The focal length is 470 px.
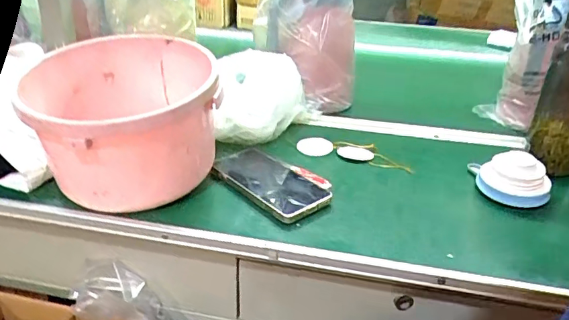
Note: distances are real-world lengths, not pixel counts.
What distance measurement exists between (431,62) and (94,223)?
1.104 meters

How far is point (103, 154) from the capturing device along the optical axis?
47.3 cm

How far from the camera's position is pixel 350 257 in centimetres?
48.3

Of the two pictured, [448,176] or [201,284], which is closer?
[201,284]

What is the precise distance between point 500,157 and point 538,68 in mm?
249

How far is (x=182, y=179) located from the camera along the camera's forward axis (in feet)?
1.792

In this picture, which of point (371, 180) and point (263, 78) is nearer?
point (371, 180)

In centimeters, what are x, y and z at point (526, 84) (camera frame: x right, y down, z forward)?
(39.0, -12.2, 75.3)

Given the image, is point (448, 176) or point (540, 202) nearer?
point (540, 202)

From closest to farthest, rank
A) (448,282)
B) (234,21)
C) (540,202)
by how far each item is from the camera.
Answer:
1. (448,282)
2. (540,202)
3. (234,21)

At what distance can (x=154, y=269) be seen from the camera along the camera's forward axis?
586mm

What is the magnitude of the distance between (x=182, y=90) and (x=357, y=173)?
0.893 feet

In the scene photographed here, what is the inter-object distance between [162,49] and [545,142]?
21.40 inches

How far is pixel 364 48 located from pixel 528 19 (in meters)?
0.719

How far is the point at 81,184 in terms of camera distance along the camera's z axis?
1.700 feet

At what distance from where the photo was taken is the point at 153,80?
66.2cm

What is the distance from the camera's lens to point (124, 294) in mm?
594

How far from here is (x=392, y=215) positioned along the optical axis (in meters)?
0.583

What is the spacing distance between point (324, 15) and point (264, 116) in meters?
0.200

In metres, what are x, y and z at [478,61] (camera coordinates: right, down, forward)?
(0.592, -0.302, 1.428)

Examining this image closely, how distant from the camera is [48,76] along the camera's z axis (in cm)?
58.6

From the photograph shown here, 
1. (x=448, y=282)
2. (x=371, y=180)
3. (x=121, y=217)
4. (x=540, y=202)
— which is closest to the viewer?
(x=448, y=282)

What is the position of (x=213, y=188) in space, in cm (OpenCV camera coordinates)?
(-9.0, 3.7, 59.8)
